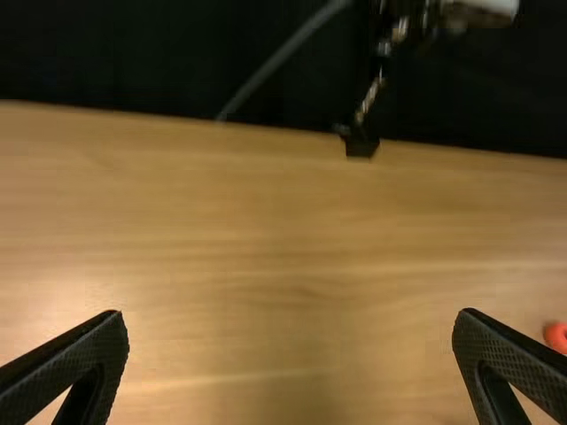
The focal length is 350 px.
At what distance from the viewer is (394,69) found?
622 millimetres

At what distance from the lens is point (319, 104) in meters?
0.583

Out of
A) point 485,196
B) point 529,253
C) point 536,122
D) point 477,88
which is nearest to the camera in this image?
point 529,253

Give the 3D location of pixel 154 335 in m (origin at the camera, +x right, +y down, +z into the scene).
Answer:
(-0.128, 0.121, 0.335)

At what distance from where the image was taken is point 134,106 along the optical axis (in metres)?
0.519

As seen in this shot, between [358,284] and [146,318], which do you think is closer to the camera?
[146,318]

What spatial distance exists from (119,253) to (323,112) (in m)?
0.396

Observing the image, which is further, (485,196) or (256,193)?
(485,196)

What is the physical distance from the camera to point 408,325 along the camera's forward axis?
411 mm

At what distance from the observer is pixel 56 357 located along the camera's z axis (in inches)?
2.47

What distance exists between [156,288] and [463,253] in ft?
1.376

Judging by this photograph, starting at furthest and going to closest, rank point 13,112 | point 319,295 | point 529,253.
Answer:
point 529,253 → point 13,112 → point 319,295

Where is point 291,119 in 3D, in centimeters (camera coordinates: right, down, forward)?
(0.7, -15.7, 59.4)

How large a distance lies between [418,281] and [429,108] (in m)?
0.398

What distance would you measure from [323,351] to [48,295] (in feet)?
0.920

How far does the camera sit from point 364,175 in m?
0.546

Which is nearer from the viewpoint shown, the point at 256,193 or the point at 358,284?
the point at 358,284

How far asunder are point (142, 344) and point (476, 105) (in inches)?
28.41

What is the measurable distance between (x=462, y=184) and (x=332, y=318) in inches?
14.46

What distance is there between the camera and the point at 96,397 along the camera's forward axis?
0.067 meters

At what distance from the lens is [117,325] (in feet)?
0.248

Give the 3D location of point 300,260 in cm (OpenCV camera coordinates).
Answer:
(1.7, 6.1, 42.6)

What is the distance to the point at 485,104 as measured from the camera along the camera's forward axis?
692 millimetres
